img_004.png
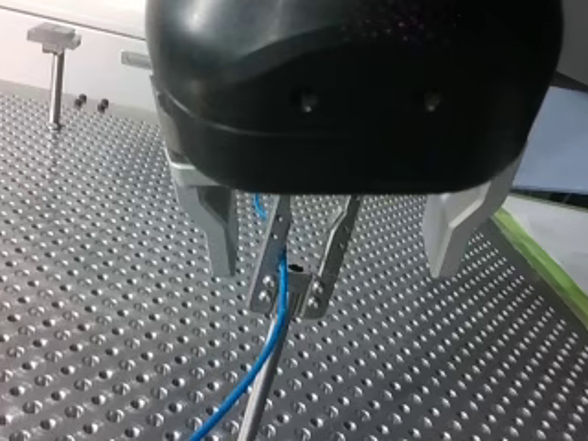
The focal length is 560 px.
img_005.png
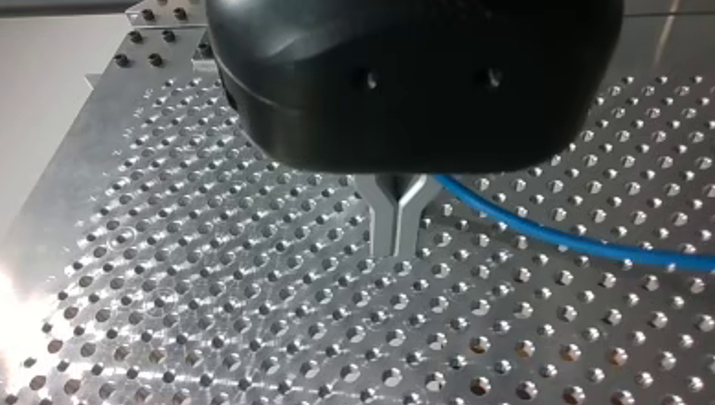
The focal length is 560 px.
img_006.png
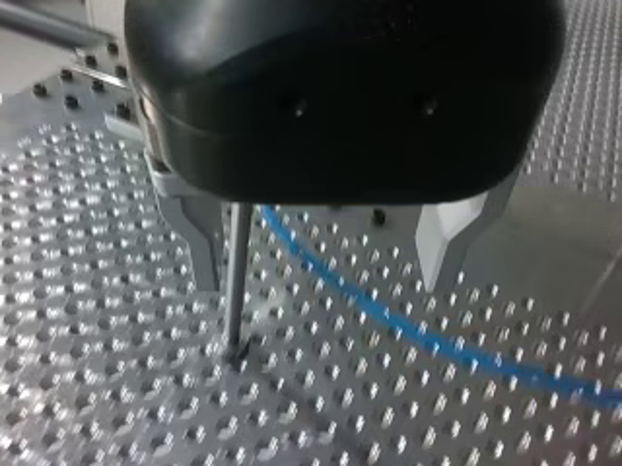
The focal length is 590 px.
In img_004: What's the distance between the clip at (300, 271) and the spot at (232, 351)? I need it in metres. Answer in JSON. {"answer_m": 0.160}
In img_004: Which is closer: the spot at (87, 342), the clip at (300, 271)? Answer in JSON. {"answer": "clip at (300, 271)"}
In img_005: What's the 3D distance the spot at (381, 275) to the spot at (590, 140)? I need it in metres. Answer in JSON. {"answer_m": 0.151}
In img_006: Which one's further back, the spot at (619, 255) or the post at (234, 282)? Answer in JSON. {"answer": "spot at (619, 255)"}
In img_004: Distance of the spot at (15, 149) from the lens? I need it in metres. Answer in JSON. {"answer_m": 0.562}
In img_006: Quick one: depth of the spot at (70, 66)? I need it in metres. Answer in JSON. {"answer_m": 0.474}
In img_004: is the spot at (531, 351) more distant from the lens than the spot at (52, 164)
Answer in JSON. {"answer": false}
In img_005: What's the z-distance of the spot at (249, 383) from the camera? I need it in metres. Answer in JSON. {"answer_m": 0.270}
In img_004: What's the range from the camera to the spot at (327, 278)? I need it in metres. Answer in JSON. {"answer_m": 0.212}
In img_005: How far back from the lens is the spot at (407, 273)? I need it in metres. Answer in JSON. {"answer_m": 0.298}
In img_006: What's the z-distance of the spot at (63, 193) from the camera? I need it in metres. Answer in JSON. {"answer_m": 0.358}
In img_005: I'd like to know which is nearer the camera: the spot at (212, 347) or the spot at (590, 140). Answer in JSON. {"answer": "spot at (212, 347)"}
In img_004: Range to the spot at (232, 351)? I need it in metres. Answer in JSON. {"answer_m": 0.353}
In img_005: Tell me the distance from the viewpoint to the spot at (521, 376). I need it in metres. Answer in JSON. {"answer_m": 0.256}
